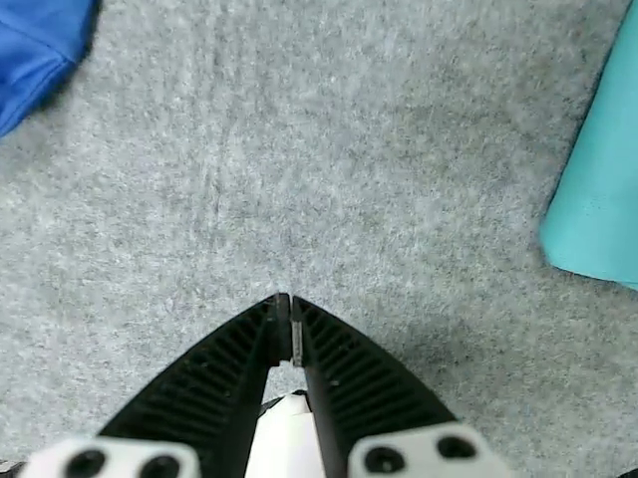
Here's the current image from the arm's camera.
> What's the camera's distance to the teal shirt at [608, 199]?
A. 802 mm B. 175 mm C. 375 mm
B
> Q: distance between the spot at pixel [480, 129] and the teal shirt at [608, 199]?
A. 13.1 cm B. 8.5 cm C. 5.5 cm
C
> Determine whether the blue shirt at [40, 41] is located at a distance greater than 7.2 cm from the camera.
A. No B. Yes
B
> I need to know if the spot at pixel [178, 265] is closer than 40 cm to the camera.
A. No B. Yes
B
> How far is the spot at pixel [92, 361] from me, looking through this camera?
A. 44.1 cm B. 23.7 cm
B
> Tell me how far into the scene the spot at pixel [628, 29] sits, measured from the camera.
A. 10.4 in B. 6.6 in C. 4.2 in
B
